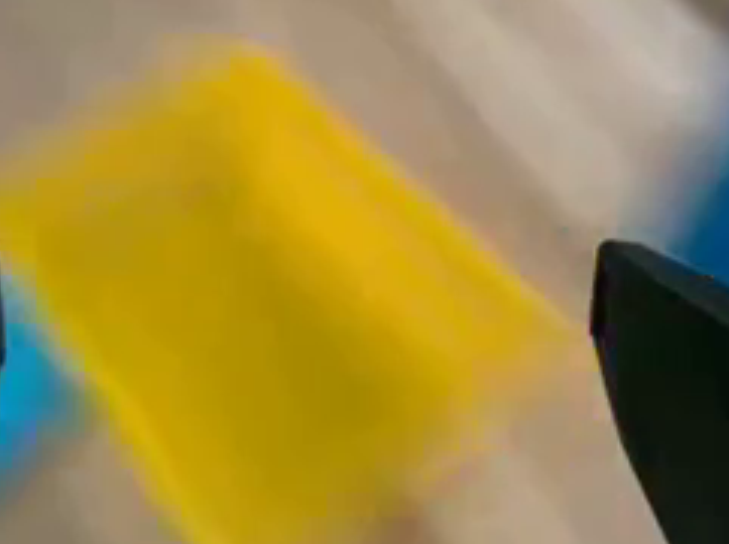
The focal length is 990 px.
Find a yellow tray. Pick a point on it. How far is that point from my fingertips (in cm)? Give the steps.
Where the fingertips would meet: at (320, 300), depth ~ 10.9 cm
Yellow tray: at (261, 294), depth ~ 34.7 cm
Forward = object depth - fingertip depth = 34.7 - 10.9 = 23.8 cm
Right of the fingertips ~ 0.2 cm
Down from the fingertips ~ 3.8 cm
Straight-line distance = sqrt(forward**2 + right**2 + down**2) = sqrt(23.8**2 + 0.2**2 + 3.8**2) = 24.1 cm
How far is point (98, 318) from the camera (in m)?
0.350
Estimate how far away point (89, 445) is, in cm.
32.0
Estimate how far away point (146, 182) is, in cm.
35.0
